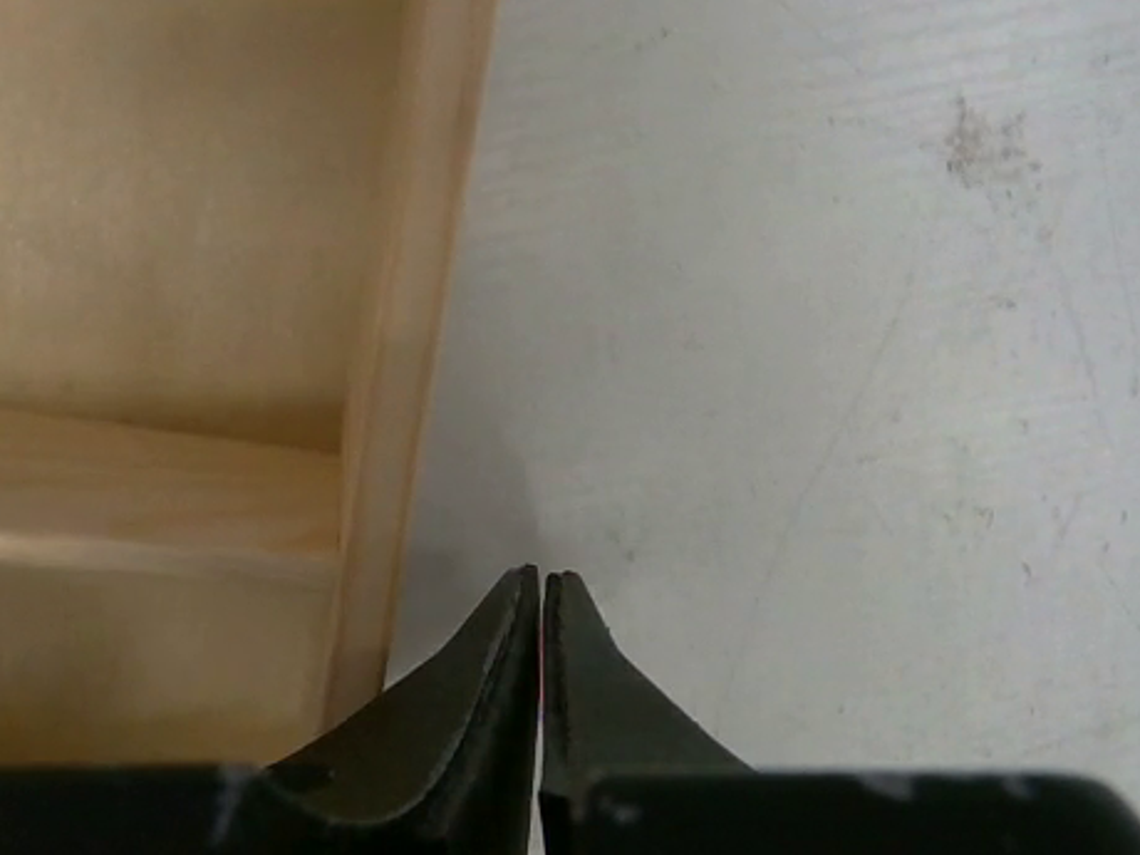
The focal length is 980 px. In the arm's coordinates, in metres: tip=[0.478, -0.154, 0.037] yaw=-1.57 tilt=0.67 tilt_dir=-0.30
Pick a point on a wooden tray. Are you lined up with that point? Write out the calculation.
Wooden tray: at (135, 122)
Going straight down, the gripper lands at: (525, 544)
Gap right in the picture ≈ -0.056 m
Gap up in the picture ≈ 0.067 m
Picture right, in the arm's axes = (cos(yaw), sin(yaw)) = (cos(-1.57), sin(-1.57)) = (0.001, -1.000)
Picture up, in the arm's axes = (-sin(yaw), cos(yaw)) = (1.000, 0.001)
Move = gap right * picture right + gap up * picture up = -0.056 * (0.001, -1.000) + 0.067 * (1.000, 0.001) = (0.067, 0.056) m
Goal = tip + move = (0.478, -0.154) + (0.067, 0.056) = (0.545, -0.098) m
Length of the move = sqrt(0.067^2 + 0.056^2) = 0.087 m
Lined up (within 0.02 m)? 0.087 >= 0.02, so no
